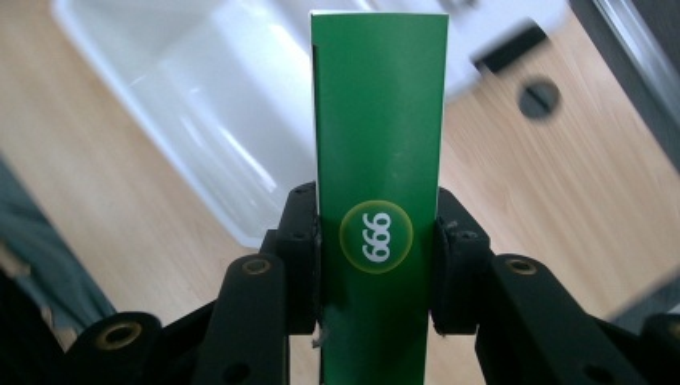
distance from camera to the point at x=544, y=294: 6 centimetres.
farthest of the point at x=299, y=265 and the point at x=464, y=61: The point at x=464, y=61.
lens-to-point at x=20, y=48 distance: 36 centimetres.
